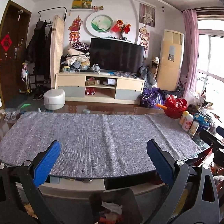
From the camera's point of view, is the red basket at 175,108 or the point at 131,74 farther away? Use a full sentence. From the camera's viewpoint, the farther of the point at 131,74 and the red basket at 175,108 is the point at 131,74.
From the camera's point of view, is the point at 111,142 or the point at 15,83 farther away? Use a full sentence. From the camera's viewpoint, the farther of the point at 15,83 and the point at 111,142 is the point at 15,83.
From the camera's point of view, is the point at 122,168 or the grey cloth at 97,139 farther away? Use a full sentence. From the camera's viewpoint, the farther of the grey cloth at 97,139 and the point at 122,168 is the grey cloth at 97,139.
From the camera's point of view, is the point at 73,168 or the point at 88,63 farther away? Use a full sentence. From the camera's viewpoint, the farther of the point at 88,63 and the point at 73,168 is the point at 88,63.
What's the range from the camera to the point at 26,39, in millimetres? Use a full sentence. The camera's distance to the point at 26,39 comes out to 1293 mm.
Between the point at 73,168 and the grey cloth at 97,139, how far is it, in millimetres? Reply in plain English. Straight-line distance, the grey cloth at 97,139 to the point at 73,168: 168 mm.
